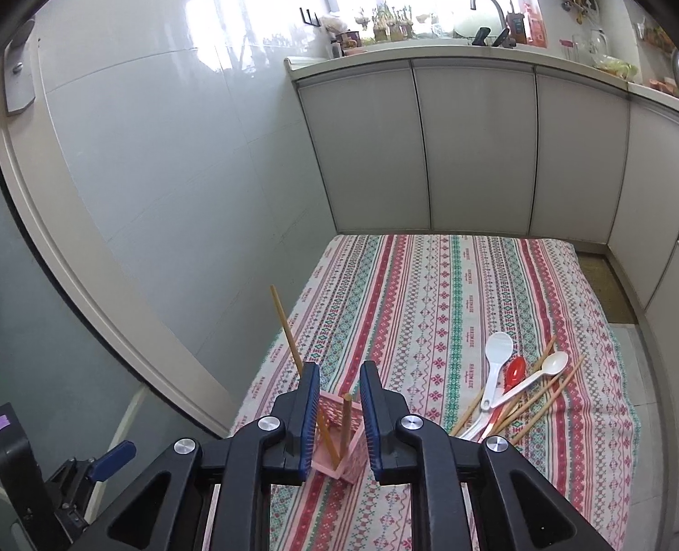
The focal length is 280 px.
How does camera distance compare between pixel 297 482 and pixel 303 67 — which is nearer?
pixel 297 482

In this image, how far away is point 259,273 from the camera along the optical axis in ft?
2.368

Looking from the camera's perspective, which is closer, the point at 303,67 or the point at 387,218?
the point at 303,67

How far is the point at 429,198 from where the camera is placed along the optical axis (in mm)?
967

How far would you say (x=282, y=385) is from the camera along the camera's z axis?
394mm

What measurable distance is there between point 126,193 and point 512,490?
542 millimetres

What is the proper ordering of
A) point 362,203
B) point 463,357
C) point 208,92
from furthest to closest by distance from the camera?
point 362,203
point 208,92
point 463,357

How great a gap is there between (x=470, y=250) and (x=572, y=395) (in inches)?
14.29

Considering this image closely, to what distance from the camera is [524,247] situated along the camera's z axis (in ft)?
1.678

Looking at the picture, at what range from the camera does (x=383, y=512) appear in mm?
229

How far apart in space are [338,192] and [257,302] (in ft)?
1.889

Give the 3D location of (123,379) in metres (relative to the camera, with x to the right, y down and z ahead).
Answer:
(-0.282, 0.128, 0.265)

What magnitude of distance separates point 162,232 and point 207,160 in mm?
194

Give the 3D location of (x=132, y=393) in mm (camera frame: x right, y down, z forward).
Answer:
(-278, 151, 274)

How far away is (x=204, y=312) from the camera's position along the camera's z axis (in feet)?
1.779

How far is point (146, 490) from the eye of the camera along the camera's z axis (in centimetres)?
4.2

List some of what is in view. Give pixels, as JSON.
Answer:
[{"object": "sink tap", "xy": [501, 14]}, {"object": "holder", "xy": [339, 437]}]

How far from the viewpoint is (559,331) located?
0.347 meters
